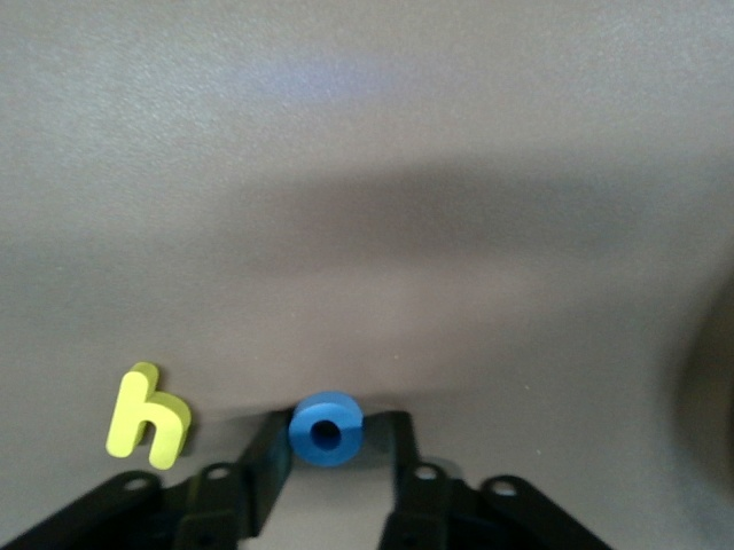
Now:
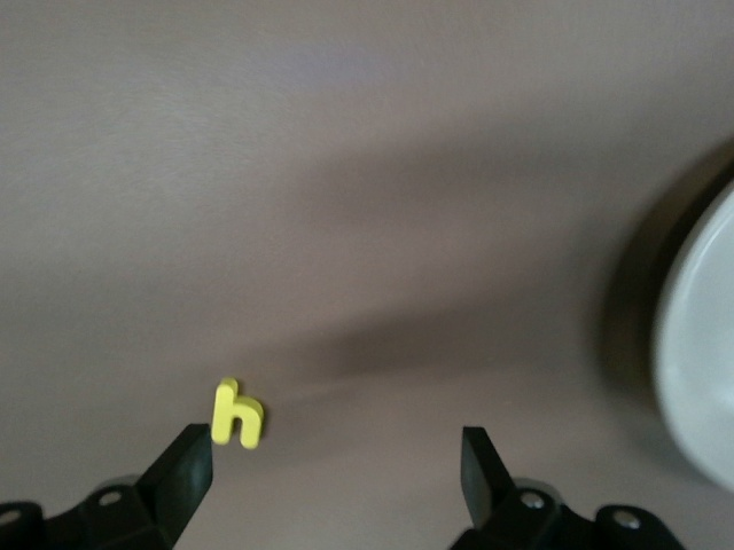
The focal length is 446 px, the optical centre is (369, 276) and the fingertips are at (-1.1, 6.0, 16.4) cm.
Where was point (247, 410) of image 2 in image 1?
[166, 414]
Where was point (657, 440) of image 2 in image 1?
[727, 527]
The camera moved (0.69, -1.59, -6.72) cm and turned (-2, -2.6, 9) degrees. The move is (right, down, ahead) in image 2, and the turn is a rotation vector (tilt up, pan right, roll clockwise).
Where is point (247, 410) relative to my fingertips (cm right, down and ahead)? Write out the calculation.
Same point in image 1: (166, 414)
Lens distortion: small
With the camera's turn undone = (166, 414) rotated by (2, 2.6, -9) degrees = (214, 422)
Shift in x = 214 − 247 = -33 px
Pixels from centre = 214 − 369 = -155 px
Depth = (focal length × move right − pixels from centre × move ahead) / shift = (446 × 0.69 − (-155) × (-6.72)) / (-33) = (307.74 − 1041.6) / (-33) = -733.86 / (-33) = 22.2 cm
Right of the camera = (x − centre x) × depth / focal length = (247 − 369) × 22.2 / 446 = -6.1 cm
Down from the camera = (y − centre y) × depth / focal length = (410 − 276) × 22.2 / 446 = 6.7 cm
Offset = (right, down, depth) − fingertips = (-6.1, 6.7, 22.2) − (-1.1, 6.0, 16.4) = (-5.0, 0.7, 5.8) cm
Is that point where the fingertips would close? no
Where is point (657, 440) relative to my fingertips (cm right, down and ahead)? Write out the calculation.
Same point in image 1: (727, 527)
Lens distortion: small
With the camera's turn undone = (727, 527) rotated by (2, 2.6, -9) degrees = (790, 455)
Shift in x = 790 − 657 = 133 px
Pixels from centre = 790 − 369 = 421 px
Depth = (focal length × move right − pixels from centre × move ahead) / shift = (446 × 0.69 − 421 × (-6.72)) / 133 = (307.74 − (-2829.12)) / 133 = 3136.86 / 133 = 23.6 cm
Right of the camera ≈ 15.5 cm
Down from the camera ≈ 8.8 cm
Offset = (right, down, depth) − fingertips = (15.5, 8.8, 23.6) − (-1.1, 6.0, 16.4) = (16.6, 2.8, 7.2) cm
Is that point where the fingertips would close? no
